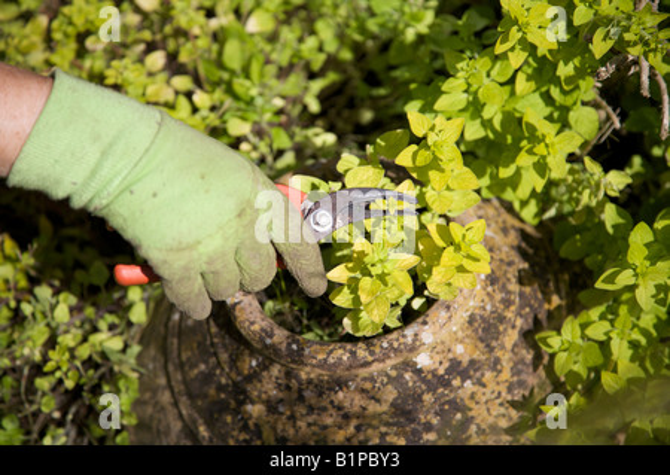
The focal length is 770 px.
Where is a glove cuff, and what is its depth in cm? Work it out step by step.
Pixel: (84, 143)
Opposite edges: (18, 186), (140, 103)
Apparent size = √((140 - 18)² + (186 - 103)²) = 148 px
True size ≈ 9.1 cm
Distance = focal length × true size / apparent size = 770 × 9.1 / 148 = 47.3 cm
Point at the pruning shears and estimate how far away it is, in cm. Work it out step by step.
Pixel: (311, 215)
Opposite edges: (115, 277), (413, 197)
Apparent size = √((413 - 115)² + (277 - 197)²) = 309 px
True size ≈ 20.8 cm
Distance = focal length × true size / apparent size = 770 × 20.8 / 309 = 51.8 cm
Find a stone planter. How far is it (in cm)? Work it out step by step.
Pixel: (349, 377)
Opposite edges: (134, 407), (542, 317)
Apparent size = √((542 - 134)² + (407 - 317)²) = 418 px
True size ≈ 29.3 cm
Distance = focal length × true size / apparent size = 770 × 29.3 / 418 = 54.0 cm
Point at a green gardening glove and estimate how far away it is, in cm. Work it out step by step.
Pixel: (163, 192)
Opposite edges: (40, 115), (320, 294)
Apparent size = √((320 - 40)² + (294 - 115)²) = 332 px
True size ≈ 20.9 cm
Distance = focal length × true size / apparent size = 770 × 20.9 / 332 = 48.5 cm
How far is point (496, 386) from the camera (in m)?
0.54
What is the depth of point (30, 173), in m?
0.47
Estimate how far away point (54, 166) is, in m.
0.47
